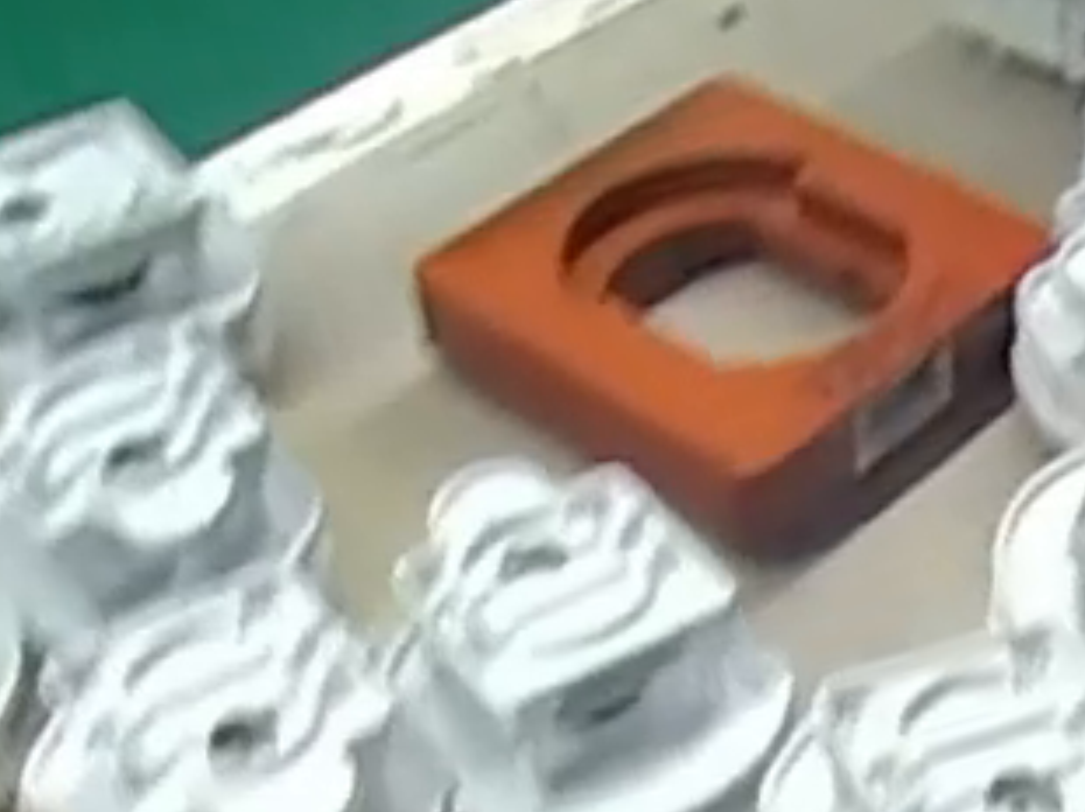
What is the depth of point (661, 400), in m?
0.440
